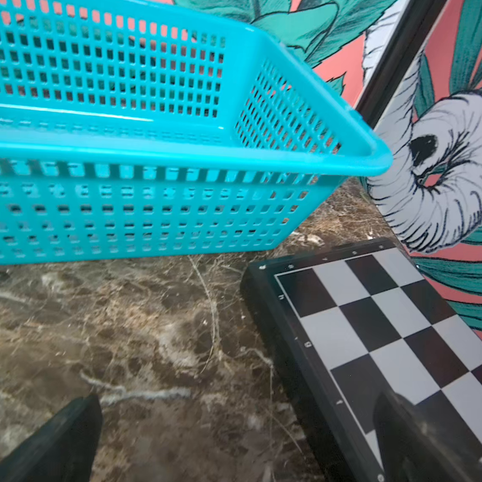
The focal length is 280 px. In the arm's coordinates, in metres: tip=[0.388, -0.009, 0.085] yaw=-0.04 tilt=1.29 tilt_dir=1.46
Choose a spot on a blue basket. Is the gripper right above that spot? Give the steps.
Blue basket: pixel (40, 171)
Where the gripper would land: (201, 464)
Offset right in the image ~ -0.092 m
Offset up in the image ~ 0.078 m
Image right, in the arm's axes = (cos(yaw), sin(yaw)) = (cos(-0.04), sin(-0.04)) = (0.999, -0.040)
Image up, in the arm's axes = (-sin(yaw), cos(yaw)) = (0.040, 0.999)
Move = offset right * image right + offset up * image up = -0.092 * (0.999, -0.040) + 0.078 * (0.040, 0.999) = (-0.089, 0.082) m
New position = tip + move = (0.388, -0.009) + (-0.089, 0.082) = (0.299, 0.073) m
Distance to move = sqrt((-0.089)**2 + 0.082**2) = 0.121 m
Lined up (within 0.02 m)? 0.121 >= 0.02, so no
